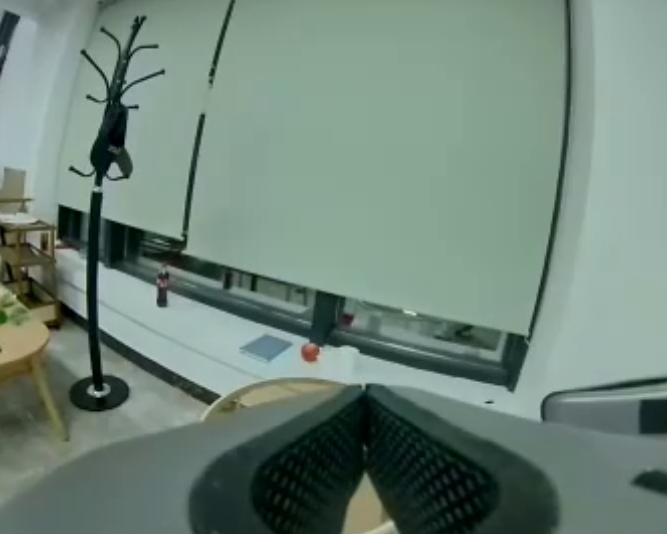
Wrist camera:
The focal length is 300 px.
range to the surface at (400, 103):
115.2cm
real distance the surface at (531, 237) to the surface at (400, 217):
53.8cm
camera-to-surface at (400, 217) distance:
121.4cm
the surface at (499, 428) distance from viewpoint:
7.1cm
range the surface at (625, 69) to the surface at (499, 428):
135.8cm
the surface at (579, 25) or the surface at (625, 69) nearer camera:
The surface at (625, 69)
lens-to-surface at (503, 13) distance:
94.3cm
the surface at (531, 237) z distance from camera:
105.1cm
